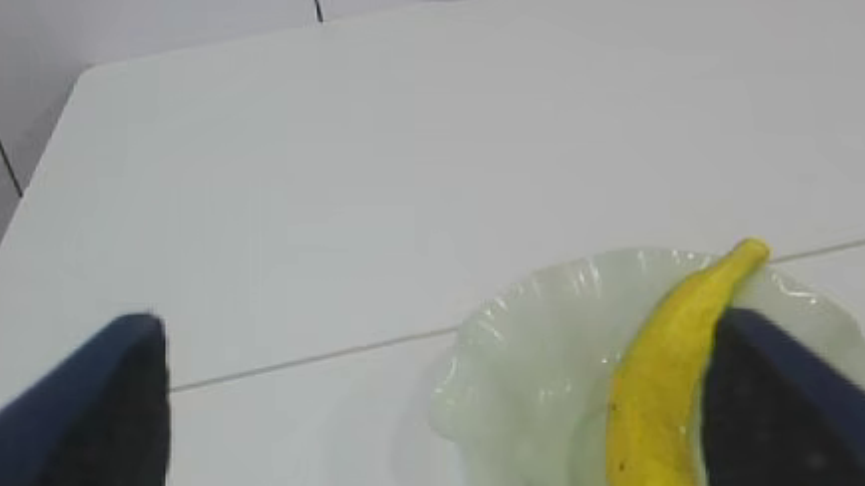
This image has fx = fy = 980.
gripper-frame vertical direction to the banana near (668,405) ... down
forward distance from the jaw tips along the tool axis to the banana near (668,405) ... 294 mm
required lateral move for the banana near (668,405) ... right
